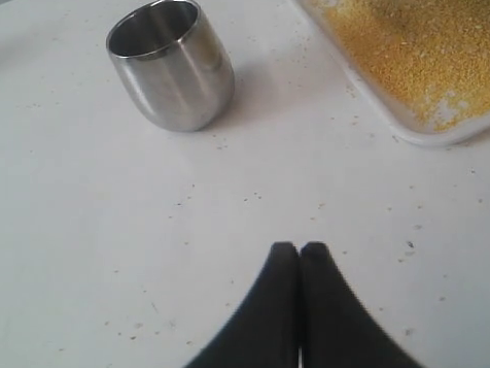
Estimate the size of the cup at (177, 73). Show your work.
Physical span ~ 9.6 cm
Edge pixels: (140, 7), (206, 124)
Apparent span = sqrt((206 - 140)**2 + (124 - 7)**2) = 134 px
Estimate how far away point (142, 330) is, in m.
0.269
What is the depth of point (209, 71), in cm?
34.1
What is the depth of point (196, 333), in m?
0.259
